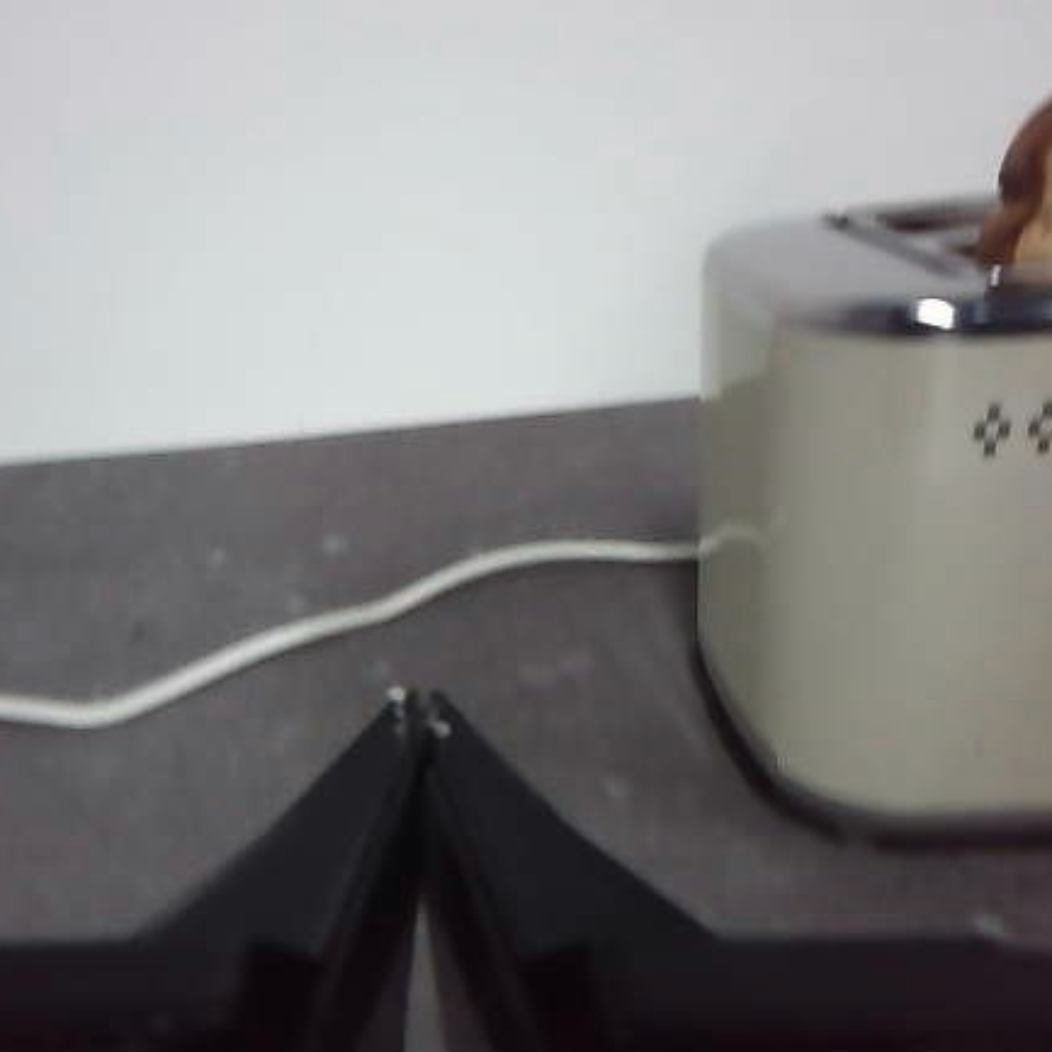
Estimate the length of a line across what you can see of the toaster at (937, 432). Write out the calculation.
True span ≈ 20.8 cm
Edges: (937, 202), (937, 827)
Span in the image = 827 - 202 = 625 px
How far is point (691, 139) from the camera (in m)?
0.720
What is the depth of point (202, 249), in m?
0.717
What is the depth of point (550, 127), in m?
0.708
